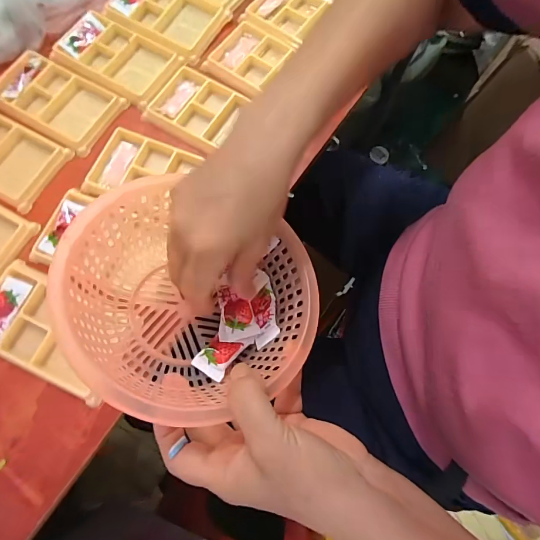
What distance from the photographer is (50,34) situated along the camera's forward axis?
1.267 ft

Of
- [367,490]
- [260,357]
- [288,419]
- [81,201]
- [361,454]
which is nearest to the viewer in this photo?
[367,490]

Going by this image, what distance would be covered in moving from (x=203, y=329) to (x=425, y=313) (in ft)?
0.612

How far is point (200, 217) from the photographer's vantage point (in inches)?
7.96

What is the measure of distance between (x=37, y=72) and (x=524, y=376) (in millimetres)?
512

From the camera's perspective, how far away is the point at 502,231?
0.729 ft

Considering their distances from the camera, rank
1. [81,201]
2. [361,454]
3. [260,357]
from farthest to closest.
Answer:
[81,201] > [260,357] > [361,454]

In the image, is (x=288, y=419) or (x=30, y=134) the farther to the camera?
(x=30, y=134)

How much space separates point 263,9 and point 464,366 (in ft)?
1.429

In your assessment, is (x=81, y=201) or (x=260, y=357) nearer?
(x=260, y=357)

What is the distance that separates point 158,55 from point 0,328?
0.329 m

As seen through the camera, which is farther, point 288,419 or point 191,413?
point 288,419

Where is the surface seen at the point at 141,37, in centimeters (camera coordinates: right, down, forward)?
(-14.5, -26.0, 38.3)

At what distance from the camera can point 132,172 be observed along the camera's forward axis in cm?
33.9

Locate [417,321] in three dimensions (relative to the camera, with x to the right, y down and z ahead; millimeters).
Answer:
(129, 45, 304)

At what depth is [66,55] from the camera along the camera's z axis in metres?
0.375

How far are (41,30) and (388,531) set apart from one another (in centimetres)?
55.9

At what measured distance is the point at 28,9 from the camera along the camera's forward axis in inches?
14.58

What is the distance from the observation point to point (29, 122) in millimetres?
353

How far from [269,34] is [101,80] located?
7.55 inches

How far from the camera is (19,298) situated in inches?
11.70

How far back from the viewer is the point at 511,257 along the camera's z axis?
212 mm

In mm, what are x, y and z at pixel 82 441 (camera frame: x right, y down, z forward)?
(-154, 142, 278)
